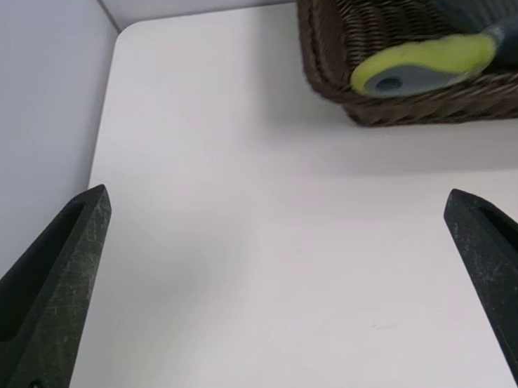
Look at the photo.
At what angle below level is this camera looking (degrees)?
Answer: 64
